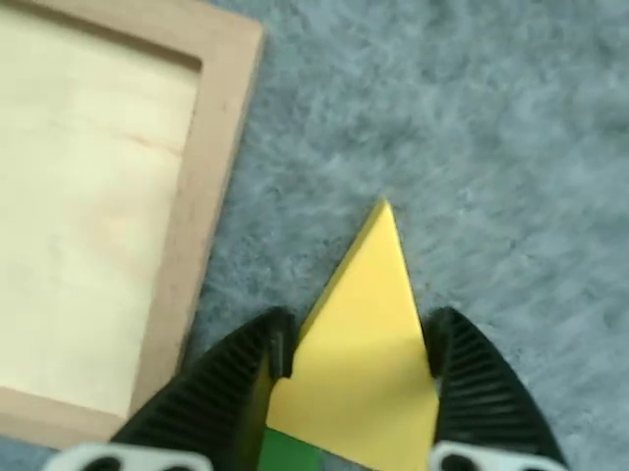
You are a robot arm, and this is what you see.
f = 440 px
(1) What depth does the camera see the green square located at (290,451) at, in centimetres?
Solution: 12.3 centimetres
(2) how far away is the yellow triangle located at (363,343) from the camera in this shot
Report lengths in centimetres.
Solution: 11.0 centimetres
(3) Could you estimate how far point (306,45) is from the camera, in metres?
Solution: 0.094 metres
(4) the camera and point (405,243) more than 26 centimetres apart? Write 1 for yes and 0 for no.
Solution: 0
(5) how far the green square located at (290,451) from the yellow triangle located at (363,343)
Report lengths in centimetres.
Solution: 4.0 centimetres
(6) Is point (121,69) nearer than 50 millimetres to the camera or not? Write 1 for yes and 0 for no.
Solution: 0
